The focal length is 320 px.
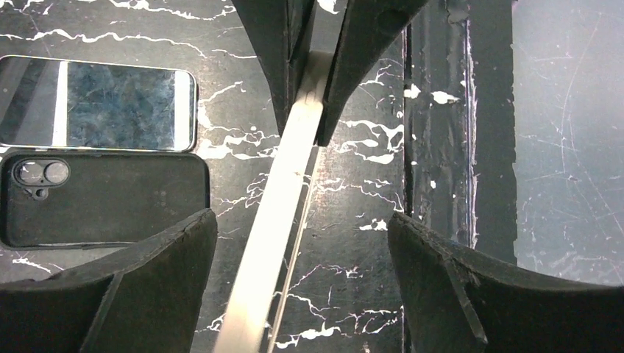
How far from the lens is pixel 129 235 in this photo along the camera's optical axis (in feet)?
0.837

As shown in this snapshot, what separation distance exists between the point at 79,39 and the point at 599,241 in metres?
0.551

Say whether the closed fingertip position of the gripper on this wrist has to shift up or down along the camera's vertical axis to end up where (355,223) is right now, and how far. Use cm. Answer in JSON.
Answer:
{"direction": "down", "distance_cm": 2.3}

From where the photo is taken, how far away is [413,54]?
0.318 metres

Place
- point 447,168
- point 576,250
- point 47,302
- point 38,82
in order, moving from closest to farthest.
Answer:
point 47,302, point 38,82, point 447,168, point 576,250

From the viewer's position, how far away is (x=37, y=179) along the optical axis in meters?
0.246

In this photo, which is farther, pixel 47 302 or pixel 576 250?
pixel 576 250

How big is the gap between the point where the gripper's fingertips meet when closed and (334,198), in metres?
0.146

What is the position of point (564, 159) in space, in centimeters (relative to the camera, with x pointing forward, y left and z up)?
(34.4, -28.3, 2.1)

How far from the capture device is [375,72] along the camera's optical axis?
307mm

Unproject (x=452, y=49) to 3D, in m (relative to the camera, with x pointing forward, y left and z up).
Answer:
(0.326, -0.151, 0.134)

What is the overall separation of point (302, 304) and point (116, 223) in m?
0.170

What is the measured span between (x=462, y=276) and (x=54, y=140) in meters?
0.293

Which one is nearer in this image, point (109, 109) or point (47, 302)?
point (47, 302)

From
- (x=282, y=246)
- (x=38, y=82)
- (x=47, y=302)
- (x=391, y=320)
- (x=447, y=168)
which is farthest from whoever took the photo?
(x=447, y=168)

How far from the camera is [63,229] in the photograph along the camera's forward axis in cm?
24.6

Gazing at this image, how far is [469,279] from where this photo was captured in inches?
2.94

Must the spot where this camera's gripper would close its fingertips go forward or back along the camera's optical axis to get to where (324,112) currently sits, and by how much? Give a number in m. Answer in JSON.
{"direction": "back", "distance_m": 0.026}

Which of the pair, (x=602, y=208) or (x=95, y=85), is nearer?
(x=95, y=85)

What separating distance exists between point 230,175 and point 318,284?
0.125 meters

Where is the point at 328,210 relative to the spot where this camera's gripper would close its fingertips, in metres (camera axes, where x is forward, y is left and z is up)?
(0.142, -0.023, -0.011)

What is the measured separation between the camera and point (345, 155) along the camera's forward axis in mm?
297

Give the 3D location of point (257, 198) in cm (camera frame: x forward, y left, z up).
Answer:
(28.0, 4.2, -1.6)

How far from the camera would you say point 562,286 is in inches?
2.43

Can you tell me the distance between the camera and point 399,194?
0.306 metres

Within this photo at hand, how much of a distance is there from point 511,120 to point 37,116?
434 mm

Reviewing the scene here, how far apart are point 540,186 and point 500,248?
0.270ft
